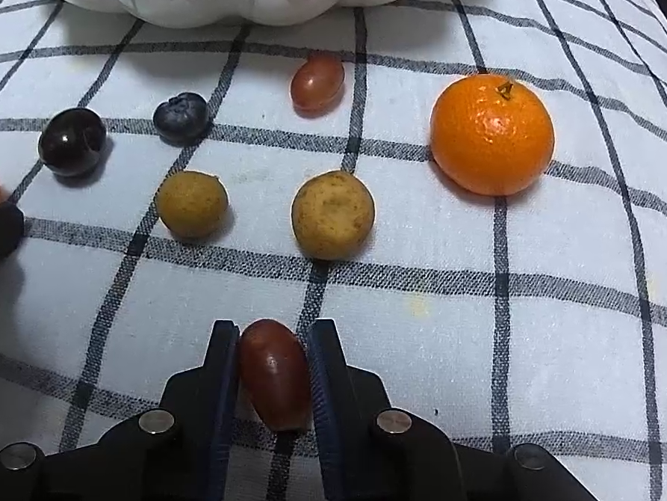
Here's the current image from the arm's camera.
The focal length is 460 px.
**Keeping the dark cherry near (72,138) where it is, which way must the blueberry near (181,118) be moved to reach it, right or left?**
Left.

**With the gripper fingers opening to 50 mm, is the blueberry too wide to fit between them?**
No.

